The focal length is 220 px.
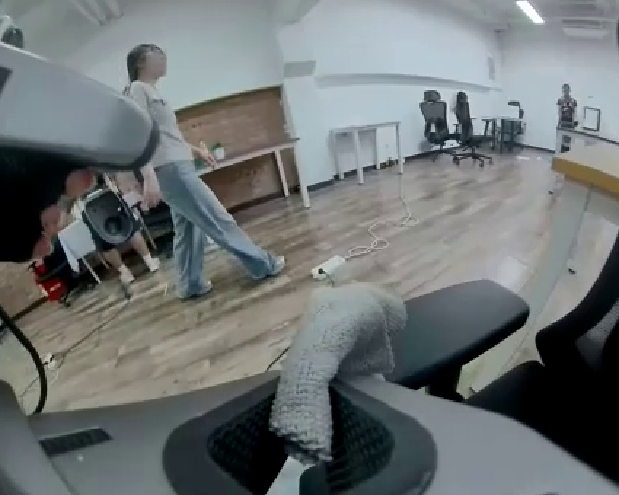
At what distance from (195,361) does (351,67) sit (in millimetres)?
3528

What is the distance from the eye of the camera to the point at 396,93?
2940 mm

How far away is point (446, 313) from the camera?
0.200 meters

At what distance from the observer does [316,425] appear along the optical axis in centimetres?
7.4

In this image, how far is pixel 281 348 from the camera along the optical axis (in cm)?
92.3

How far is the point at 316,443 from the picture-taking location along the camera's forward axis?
2.76 inches

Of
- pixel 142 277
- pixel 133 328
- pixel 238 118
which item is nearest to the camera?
pixel 133 328

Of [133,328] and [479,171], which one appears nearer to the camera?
[133,328]

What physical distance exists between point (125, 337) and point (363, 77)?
3877 millimetres

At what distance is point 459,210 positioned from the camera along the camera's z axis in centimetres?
170.2

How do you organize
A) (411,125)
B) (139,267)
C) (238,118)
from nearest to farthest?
(139,267)
(238,118)
(411,125)

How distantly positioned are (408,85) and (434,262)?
10.877ft

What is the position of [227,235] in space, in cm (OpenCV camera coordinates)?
(-46.1, -7.3, 120.3)

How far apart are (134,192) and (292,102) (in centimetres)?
214.8

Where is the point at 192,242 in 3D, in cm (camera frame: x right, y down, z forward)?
(-71.5, -3.7, 126.2)

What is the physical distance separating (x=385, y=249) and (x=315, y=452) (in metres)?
1.450

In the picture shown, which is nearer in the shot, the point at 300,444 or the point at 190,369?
the point at 300,444

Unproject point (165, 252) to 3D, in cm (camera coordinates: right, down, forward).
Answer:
(-158.6, 4.0, 217.5)

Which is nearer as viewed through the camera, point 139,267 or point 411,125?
point 139,267

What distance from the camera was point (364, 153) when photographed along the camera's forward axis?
3203mm

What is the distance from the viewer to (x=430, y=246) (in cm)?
135.1

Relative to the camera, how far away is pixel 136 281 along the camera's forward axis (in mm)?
1770

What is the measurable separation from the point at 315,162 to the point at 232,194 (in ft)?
3.814
